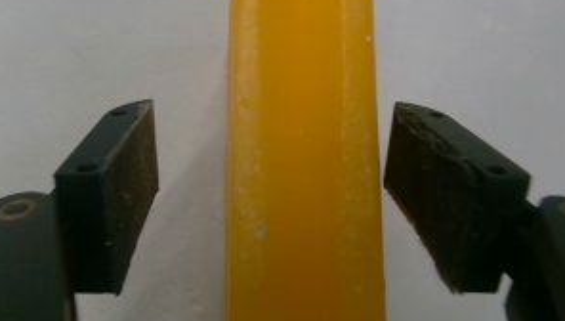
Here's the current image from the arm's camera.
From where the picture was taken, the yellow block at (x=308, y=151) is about 84 mm away.
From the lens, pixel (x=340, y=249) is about 72 mm away.
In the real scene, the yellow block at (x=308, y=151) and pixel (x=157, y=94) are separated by 81 mm, point to point.
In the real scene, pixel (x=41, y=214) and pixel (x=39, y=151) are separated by 82 mm, point to point.
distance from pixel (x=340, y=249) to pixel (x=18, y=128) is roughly 123 mm
